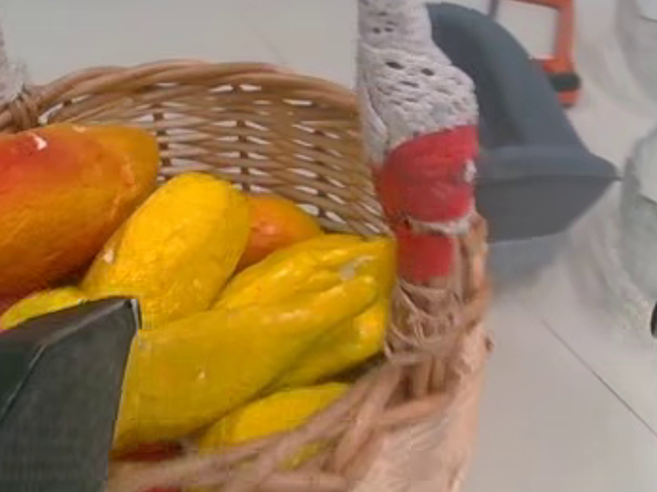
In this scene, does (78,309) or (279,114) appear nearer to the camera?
(78,309)

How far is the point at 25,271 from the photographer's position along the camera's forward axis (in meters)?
0.219

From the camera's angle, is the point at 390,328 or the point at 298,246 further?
the point at 298,246

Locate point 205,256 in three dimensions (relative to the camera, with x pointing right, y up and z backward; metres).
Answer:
(-0.037, -0.003, -0.230)

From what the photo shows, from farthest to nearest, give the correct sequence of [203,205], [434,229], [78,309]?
[203,205], [434,229], [78,309]

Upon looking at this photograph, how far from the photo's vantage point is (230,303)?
0.225 m

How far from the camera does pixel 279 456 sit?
160 millimetres

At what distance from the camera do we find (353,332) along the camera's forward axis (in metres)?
0.228

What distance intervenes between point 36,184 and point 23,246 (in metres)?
0.019

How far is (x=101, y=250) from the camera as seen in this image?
0.230 m

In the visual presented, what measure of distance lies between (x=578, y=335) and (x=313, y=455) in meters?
0.220

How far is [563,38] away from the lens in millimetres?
610

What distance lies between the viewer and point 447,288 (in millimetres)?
170

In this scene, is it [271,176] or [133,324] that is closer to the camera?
[133,324]

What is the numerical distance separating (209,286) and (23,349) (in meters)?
0.155

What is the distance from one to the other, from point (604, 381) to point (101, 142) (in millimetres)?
233

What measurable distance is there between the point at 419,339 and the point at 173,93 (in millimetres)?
165

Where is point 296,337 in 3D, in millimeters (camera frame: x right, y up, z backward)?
(-9, -26, -213)

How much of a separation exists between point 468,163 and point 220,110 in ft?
0.534

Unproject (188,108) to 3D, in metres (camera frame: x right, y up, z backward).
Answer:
(-0.055, 0.054, -0.299)

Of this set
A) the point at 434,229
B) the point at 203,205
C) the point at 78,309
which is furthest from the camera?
the point at 203,205

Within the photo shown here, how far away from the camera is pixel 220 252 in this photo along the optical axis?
234 millimetres

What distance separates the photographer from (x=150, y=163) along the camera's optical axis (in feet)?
0.831
